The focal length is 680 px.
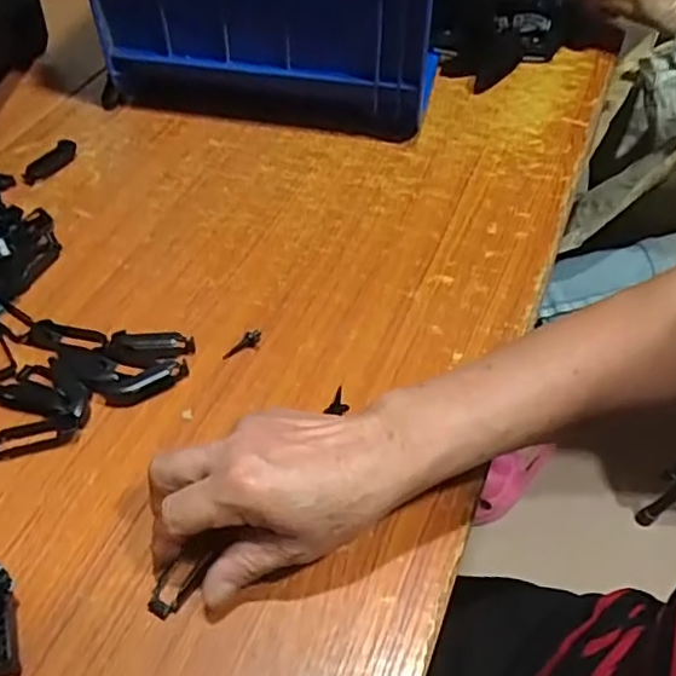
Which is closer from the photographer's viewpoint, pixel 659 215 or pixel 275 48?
pixel 275 48

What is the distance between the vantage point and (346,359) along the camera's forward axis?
18.26 inches

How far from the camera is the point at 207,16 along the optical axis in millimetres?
594

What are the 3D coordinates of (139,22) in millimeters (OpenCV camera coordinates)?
(-176, -279, 613)

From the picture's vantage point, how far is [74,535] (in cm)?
38.0

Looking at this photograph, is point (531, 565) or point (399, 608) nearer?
point (399, 608)

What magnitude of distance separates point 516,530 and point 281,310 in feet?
2.222

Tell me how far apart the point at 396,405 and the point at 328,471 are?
0.168 feet

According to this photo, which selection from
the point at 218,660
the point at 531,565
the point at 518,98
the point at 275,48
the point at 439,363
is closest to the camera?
the point at 218,660

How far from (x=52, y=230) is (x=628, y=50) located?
2.145ft

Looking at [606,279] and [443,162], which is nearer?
[443,162]

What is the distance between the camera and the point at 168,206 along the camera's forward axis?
57.9 centimetres

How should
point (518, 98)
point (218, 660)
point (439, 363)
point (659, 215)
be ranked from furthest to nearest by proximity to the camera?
1. point (659, 215)
2. point (518, 98)
3. point (439, 363)
4. point (218, 660)

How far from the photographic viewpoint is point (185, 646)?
340 mm

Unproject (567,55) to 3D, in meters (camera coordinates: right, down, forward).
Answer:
(0.243, -0.298, 0.738)

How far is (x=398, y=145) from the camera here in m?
0.632

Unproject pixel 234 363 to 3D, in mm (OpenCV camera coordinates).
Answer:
(-71, 18, 462)

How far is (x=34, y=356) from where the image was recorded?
462 millimetres

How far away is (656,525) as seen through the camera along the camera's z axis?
1004 mm

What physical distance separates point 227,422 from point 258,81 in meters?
0.348

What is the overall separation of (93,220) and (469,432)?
37.7cm

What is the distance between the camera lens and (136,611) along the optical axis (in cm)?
35.2

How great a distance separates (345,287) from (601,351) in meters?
0.209
